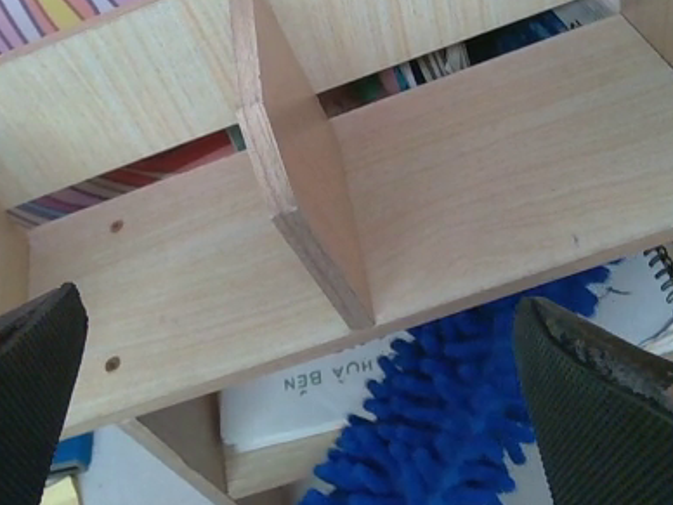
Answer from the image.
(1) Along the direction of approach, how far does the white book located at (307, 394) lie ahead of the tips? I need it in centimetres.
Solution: 11.1
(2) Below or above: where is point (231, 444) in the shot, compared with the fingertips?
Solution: below
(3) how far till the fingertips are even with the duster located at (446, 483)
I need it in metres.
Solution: 0.020
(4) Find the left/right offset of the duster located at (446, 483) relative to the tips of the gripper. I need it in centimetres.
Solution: right by 6.1
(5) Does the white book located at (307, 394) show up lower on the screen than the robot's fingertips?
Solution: yes
